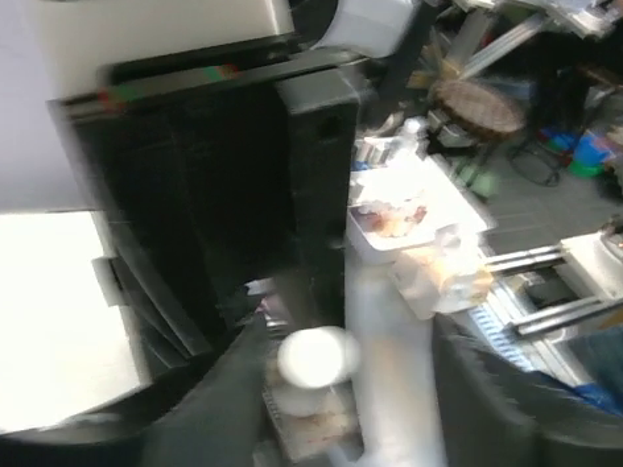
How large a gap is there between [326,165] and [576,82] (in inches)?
119.62

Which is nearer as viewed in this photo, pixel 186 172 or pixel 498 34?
pixel 186 172

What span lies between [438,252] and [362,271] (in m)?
0.12

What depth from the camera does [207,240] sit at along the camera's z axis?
0.499ft

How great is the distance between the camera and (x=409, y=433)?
0.62 metres

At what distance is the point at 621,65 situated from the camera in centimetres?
241.1

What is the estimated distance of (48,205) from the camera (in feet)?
2.31

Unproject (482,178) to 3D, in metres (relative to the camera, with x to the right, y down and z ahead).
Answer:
(0.746, -0.238, 2.224)

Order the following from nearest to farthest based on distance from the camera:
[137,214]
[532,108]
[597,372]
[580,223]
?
[137,214] → [597,372] → [580,223] → [532,108]

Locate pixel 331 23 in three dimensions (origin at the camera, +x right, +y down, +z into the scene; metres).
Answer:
(0.011, -0.104, 0.261)

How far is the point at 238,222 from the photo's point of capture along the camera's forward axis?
0.16 metres

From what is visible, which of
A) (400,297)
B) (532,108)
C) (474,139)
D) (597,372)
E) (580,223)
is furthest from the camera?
(532,108)

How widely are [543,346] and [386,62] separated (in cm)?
57.4

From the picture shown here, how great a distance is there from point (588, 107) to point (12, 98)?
9.631 ft

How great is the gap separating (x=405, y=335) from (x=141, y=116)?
2.145ft

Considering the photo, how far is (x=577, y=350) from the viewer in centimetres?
90.1

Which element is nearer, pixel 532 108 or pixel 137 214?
pixel 137 214

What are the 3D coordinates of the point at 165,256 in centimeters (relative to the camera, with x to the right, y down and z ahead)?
(-3.9, 0.6, 14.2)

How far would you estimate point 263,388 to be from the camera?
13.2 centimetres

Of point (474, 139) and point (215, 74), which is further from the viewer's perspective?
point (474, 139)

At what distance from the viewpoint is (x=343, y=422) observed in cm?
17.2

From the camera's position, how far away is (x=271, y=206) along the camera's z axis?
164 millimetres

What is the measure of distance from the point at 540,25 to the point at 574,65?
0.961ft
